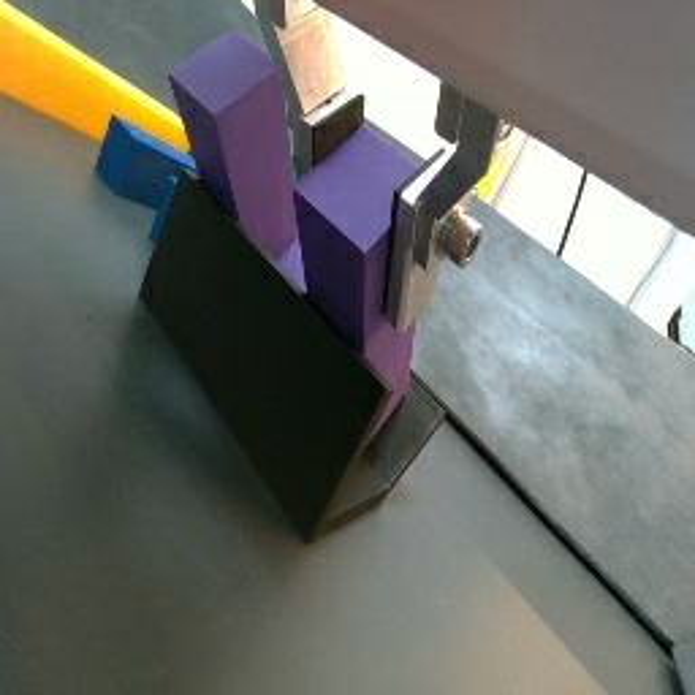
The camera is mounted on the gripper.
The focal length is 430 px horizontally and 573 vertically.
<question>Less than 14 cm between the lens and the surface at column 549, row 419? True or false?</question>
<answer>false</answer>
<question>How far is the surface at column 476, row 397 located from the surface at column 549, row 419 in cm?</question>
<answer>about 5.9 cm</answer>
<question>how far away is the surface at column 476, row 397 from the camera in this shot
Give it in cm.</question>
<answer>about 35.6 cm</answer>
